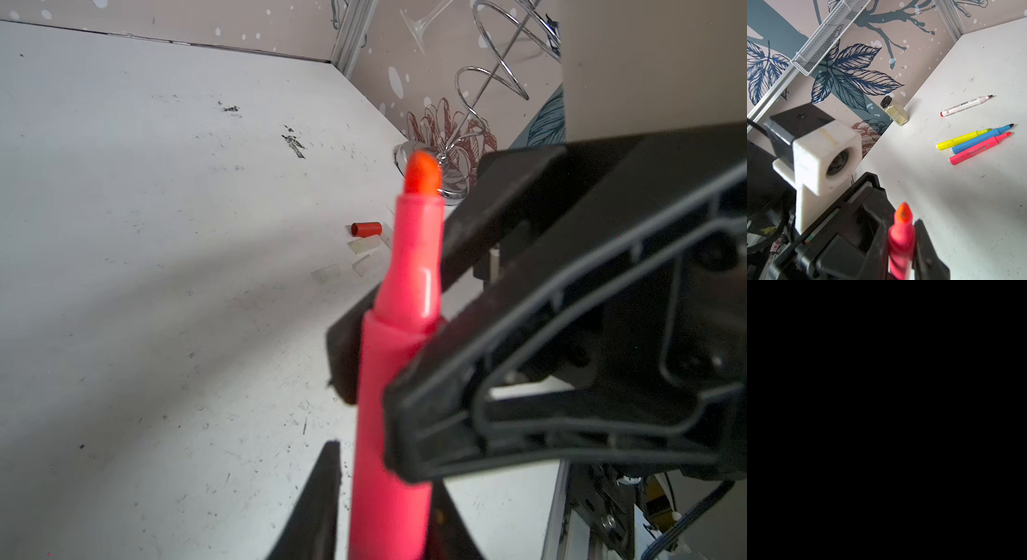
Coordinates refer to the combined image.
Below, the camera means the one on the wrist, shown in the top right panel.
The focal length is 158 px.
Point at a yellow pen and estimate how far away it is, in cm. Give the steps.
Position in the image: (962, 139)
Endpoints: (937, 148), (991, 129)
Span in pixels = sqrt((991 - 937)^2 + (148 - 129)^2) = 57 px
Physical span ≈ 11.9 cm
Distance from the camera = focal length * physical span / span in pixels = 158 * 11.9 / 57 = 33.0 cm
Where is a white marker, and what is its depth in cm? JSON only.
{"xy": [965, 105], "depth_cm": 39.2}
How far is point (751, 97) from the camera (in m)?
0.51
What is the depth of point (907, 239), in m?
0.07
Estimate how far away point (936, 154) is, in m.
0.39
